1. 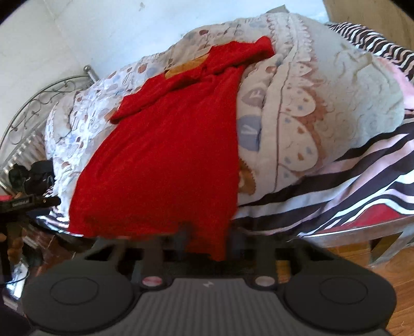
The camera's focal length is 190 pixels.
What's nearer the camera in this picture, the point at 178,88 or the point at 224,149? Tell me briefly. Closer: the point at 224,149
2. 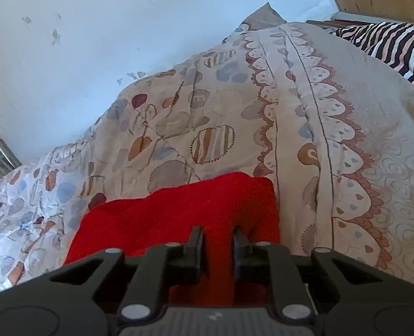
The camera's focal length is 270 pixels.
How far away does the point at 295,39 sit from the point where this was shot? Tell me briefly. Close to 51.3 centimeters.
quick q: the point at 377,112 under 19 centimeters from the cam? no
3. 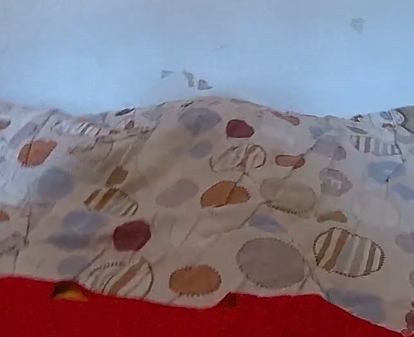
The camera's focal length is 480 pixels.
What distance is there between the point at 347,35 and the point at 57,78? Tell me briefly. approx 102.5 centimeters
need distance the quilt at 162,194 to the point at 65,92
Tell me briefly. 120.6 centimeters
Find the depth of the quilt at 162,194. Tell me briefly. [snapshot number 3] The depth is 64.0 centimeters.
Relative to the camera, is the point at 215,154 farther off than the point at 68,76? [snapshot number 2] no
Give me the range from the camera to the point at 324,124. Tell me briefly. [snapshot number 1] The point at 324,124 sits about 14.0 centimeters away.
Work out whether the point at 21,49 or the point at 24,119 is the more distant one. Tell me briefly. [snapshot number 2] The point at 24,119 is farther.
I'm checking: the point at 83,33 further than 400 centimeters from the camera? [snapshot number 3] no
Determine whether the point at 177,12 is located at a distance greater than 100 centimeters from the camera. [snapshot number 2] yes
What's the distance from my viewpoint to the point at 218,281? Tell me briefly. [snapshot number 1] It's about 5.6 centimeters away.
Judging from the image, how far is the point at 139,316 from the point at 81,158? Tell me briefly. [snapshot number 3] Straight line: 36.1 centimeters.
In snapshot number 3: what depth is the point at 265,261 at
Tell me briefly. It's roughly 47.7 centimeters from the lens.
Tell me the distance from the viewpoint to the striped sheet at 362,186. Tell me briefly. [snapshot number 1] Estimated at 15.2 centimeters.
